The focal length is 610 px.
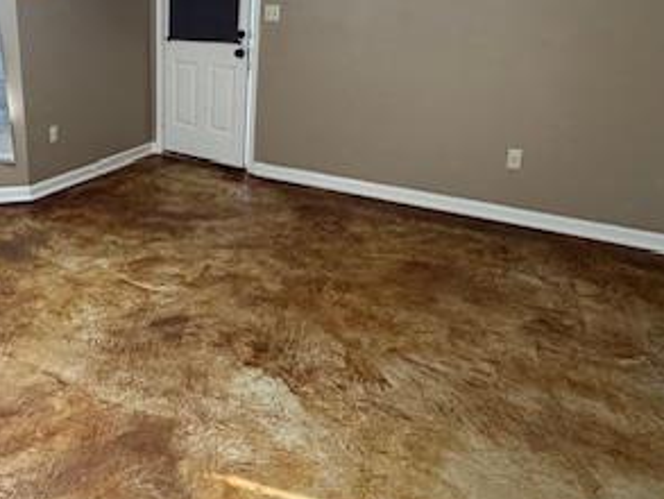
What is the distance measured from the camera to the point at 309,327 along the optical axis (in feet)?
8.89

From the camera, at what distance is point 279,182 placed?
4.41 meters

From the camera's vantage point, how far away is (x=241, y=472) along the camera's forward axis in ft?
6.33

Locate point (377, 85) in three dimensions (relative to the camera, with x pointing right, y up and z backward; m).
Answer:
(0.27, 1.08, -3.99)

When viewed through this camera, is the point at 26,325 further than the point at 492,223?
No

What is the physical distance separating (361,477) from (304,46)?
2905mm

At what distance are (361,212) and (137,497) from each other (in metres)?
2.52

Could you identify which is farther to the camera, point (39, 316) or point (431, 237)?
point (431, 237)

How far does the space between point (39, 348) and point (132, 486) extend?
81 cm

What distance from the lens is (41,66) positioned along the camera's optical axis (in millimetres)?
3482

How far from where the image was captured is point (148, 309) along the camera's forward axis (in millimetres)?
2662

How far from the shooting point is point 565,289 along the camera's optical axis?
3.30 meters

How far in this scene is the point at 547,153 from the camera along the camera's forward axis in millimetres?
3816

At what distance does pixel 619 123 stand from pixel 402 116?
1.13 m

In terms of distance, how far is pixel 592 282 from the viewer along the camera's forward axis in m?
3.39

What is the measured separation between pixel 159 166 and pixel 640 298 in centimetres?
307

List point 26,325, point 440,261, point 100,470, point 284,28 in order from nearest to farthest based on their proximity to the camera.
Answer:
point 100,470
point 26,325
point 440,261
point 284,28

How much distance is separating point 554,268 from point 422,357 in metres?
1.20

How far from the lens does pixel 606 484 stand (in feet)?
7.05

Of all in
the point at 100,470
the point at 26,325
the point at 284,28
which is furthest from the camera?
the point at 284,28

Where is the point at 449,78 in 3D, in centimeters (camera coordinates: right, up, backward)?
(67, 106, -383)

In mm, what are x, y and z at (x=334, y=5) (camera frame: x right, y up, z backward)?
(8, 1596, -3892)
